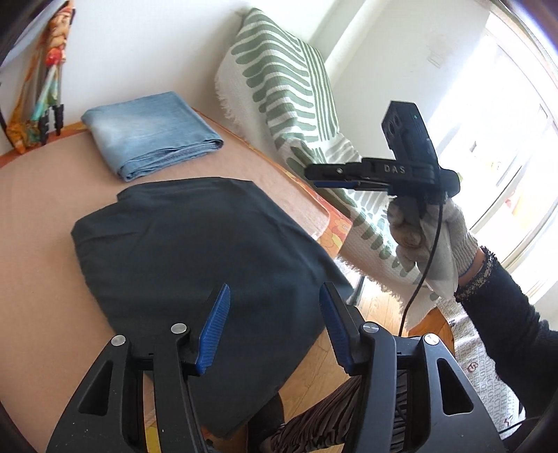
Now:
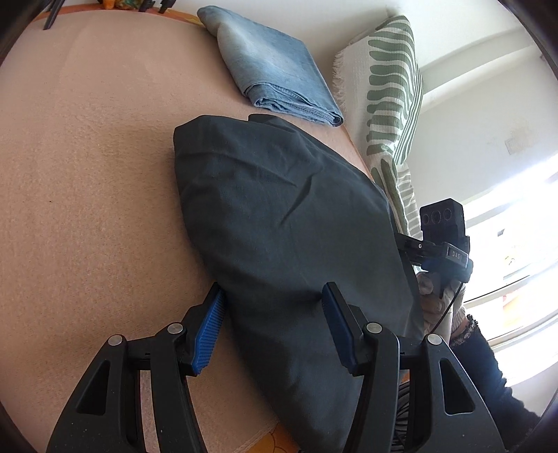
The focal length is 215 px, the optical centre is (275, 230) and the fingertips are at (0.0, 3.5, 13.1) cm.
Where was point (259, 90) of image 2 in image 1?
[124, 169]
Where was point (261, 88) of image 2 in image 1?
[125, 167]
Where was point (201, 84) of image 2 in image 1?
[87, 188]
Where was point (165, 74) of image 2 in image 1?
[64, 194]
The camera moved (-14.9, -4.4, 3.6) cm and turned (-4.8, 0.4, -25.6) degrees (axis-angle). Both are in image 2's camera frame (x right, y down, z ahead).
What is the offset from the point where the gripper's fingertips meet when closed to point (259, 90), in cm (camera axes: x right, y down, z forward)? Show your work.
Match in image 1: (124, 169)
Lens distortion: too large to triangulate
Depth ≈ 20.9 cm
Right of the camera ≈ -1.9 cm
Down from the camera ≈ -16.1 cm
From the fingertips = (right, down, depth) - fingertips = (-1.9, -16.1, 20.9) - (0.0, 3.5, 13.1) = (-1.9, -19.6, 7.8) cm
Between the fingers? no
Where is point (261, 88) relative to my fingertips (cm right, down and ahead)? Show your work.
Match in image 1: (125, 167)
Lens distortion: too large to triangulate
Depth ≈ 20.9 cm
Right of the camera ≈ -1.6 cm
Down from the camera ≈ -16.4 cm
From the fingertips = (right, down, depth) - fingertips = (-1.6, -16.4, 20.9) - (0.0, 3.5, 13.1) = (-1.6, -19.9, 7.8) cm
Between the fingers? no
